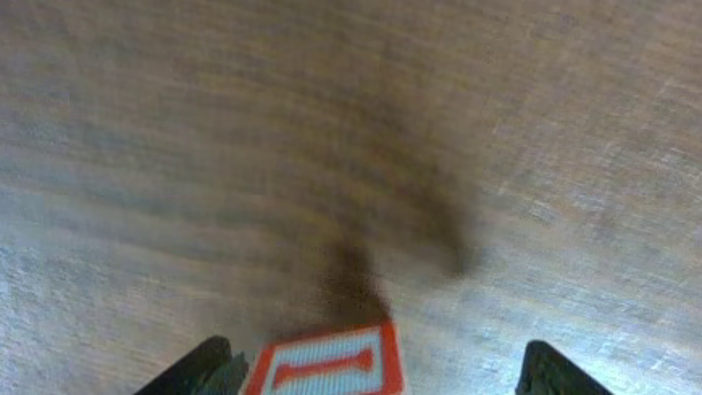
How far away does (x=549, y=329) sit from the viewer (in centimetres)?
11.5

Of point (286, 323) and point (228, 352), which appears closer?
point (228, 352)

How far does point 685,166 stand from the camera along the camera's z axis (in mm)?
108

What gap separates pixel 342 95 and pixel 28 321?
85 mm

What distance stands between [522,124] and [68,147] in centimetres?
9.4

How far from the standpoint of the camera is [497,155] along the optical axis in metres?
0.108

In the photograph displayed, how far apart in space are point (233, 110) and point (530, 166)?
6.3 cm

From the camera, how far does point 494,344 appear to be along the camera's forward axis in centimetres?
11.6

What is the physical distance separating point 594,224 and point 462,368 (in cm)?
4.3

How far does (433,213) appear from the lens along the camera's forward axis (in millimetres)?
111

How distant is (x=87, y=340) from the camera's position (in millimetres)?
119

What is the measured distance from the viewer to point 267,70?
106mm

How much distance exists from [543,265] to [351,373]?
0.048 meters

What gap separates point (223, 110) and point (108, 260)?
4.1 cm

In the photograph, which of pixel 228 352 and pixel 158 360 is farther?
pixel 158 360

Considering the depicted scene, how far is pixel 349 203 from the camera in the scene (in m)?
0.111

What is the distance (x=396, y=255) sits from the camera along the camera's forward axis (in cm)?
11.3

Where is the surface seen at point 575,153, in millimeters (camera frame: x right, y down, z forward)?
(47, -9, 108)

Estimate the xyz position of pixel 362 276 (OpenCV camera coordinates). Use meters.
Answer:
(0.003, 0.017, 0.114)

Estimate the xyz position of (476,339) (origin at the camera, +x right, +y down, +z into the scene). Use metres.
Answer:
(0.028, 0.031, 0.116)
